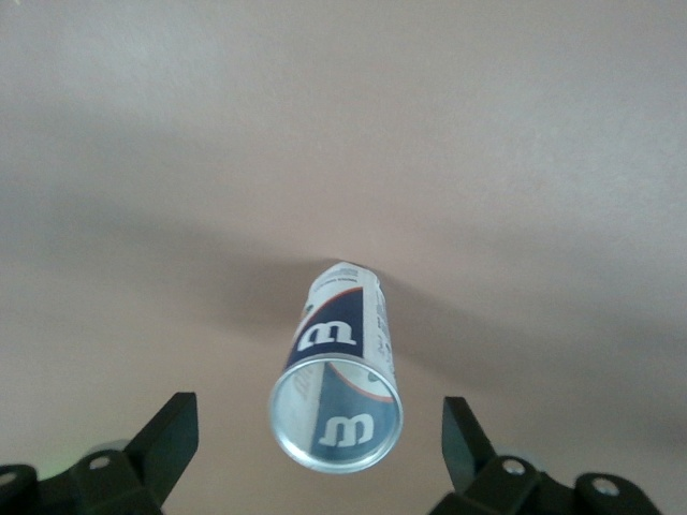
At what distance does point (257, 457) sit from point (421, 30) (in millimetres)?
487

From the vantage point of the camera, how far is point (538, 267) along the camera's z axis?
41.7 centimetres

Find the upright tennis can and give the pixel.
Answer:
[335,376]

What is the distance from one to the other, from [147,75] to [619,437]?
62.4 centimetres

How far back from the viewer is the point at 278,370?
1.513ft

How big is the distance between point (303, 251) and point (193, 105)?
6.80 inches

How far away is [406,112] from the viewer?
38.3 cm

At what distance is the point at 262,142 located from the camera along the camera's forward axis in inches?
15.58

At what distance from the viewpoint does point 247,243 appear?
1.388 ft

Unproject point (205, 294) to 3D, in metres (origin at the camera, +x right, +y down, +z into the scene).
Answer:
(-0.150, 0.034, 0.440)

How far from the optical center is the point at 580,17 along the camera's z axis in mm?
356

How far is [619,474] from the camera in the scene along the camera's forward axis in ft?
1.57

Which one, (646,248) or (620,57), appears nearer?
(620,57)

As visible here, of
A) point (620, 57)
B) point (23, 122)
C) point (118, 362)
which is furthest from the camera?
point (118, 362)

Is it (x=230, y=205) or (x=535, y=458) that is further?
(x=535, y=458)

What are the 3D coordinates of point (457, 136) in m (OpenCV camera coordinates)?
(0.103, -0.117, 0.387)

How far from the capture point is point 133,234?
42.6 centimetres

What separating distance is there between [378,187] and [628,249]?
0.26 m
